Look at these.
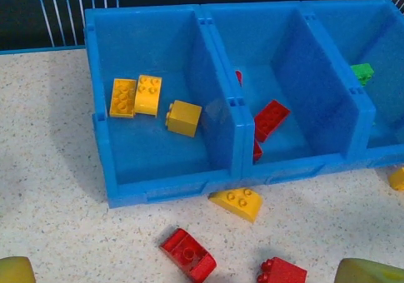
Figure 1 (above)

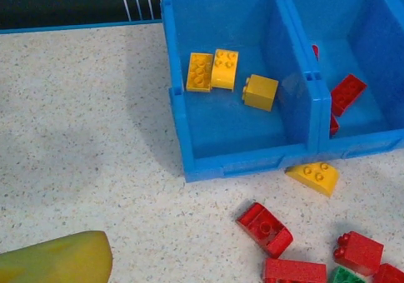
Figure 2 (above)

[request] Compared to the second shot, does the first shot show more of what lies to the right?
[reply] Yes.
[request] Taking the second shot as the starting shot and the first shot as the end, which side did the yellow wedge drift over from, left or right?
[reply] Right.
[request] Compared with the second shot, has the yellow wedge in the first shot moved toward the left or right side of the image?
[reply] Left.
